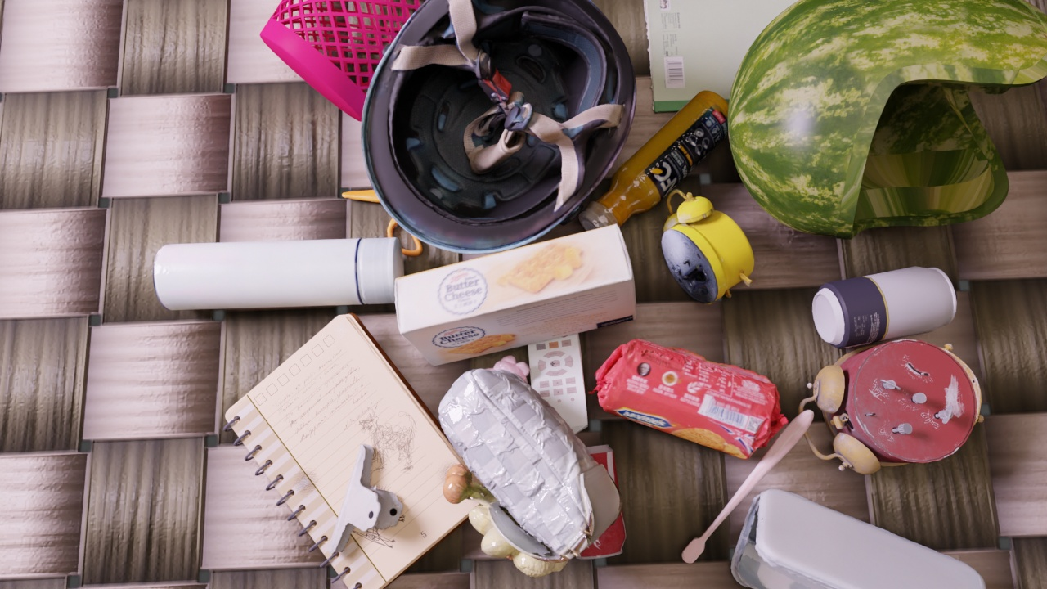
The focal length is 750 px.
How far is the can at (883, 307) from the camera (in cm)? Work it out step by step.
Opposite edges: (812, 320), (955, 293)
Real size across the line of sight ≈ 14.0 cm
Size in the image = sqrt((955 - 812)^2 + (320 - 293)^2) = 146 px
Depth = focal length * real size / size in the image = 750 * 14.0 / 146 = 71.9 cm
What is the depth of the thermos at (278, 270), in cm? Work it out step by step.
Opposite edges: (153, 278), (403, 270)
Real size across the line of sight ≈ 24.5 cm
Size in the image = sqrt((403 - 153)^2 + (278 - 270)^2) = 250 px
Depth = focal length * real size / size in the image = 750 * 24.5 / 250 = 73.5 cm
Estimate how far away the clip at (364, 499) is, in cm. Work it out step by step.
Opposite edges: (368, 445), (330, 554)
Real size across the line of sight ≈ 10.4 cm
Size in the image = sqrt((368 - 330)^2 + (554 - 445)^2) = 115 px
Depth = focal length * real size / size in the image = 750 * 10.4 / 115 = 67.8 cm
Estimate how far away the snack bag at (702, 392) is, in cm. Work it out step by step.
Opposite edges: (600, 366), (783, 427)
Real size across the line of sight ≈ 18.0 cm
Size in the image = sqrt((783 - 600)^2 + (427 - 366)^2) = 193 px
Depth = focal length * real size / size in the image = 750 * 18.0 / 193 = 69.9 cm
